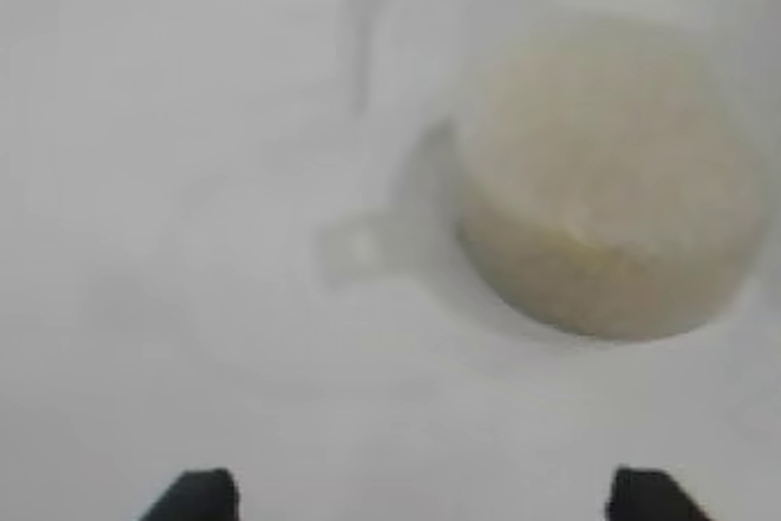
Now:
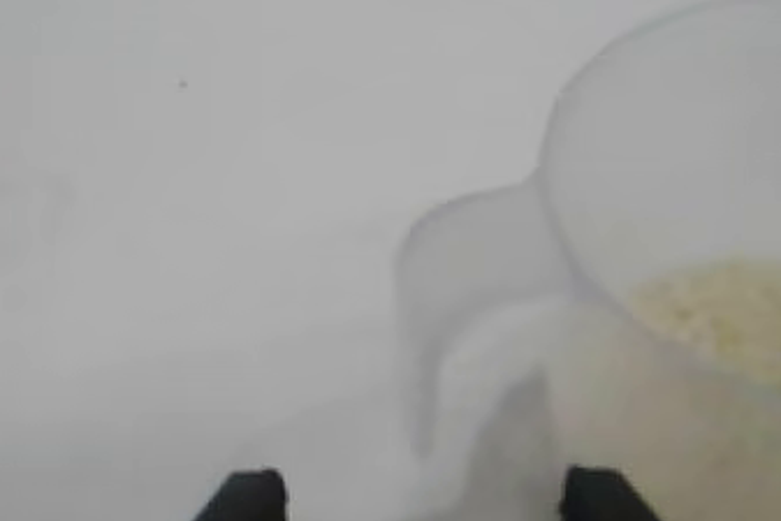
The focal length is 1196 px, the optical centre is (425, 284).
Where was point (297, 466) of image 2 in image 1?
[258, 183]
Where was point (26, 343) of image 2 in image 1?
[27, 95]
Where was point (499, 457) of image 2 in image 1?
[420, 177]
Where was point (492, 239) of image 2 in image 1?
[415, 21]
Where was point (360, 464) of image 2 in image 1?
[308, 182]
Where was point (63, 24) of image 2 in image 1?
out of view
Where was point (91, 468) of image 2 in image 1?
[90, 185]
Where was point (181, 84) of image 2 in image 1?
out of view
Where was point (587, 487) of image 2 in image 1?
on the gripper
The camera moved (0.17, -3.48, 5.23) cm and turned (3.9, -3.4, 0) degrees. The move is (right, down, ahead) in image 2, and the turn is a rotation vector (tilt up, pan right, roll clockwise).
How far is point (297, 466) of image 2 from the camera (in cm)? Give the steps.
In image 1: (258, 183)
Lens distortion: small
With the camera's turn undone = (258, 183) rotated by (-3.9, 3.4, 0) degrees = (330, 265)
Parallax in y = 265 − 466 = -201 px
Pixels from centre = 265 − 284 = -19 px
Depth = (focal length × move down − pixels from centre × move ahead) / parallax = (1196 × (-3.48) − (-19) × 5.23) / (-201) = (-4162.08 − (-99.37)) / (-201) = -4062.71 / (-201) = 20.2 cm
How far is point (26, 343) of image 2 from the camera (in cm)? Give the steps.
In image 1: (27, 95)
Lens distortion: small
With the camera's turn undone = (27, 95) rotated by (-3.9, 3.4, 0) degrees = (107, 180)
Parallax in y = 180 − 343 = -163 px
Pixels from centre = 180 − 284 = -104 px
Depth = (focal length × move down − pixels from centre × move ahead) / parallax = (1196 × (-3.48) − (-104) × 5.23) / (-163) = (-4162.08 − (-543.92)) / (-163) = -3618.16 / (-163) = 22.2 cm
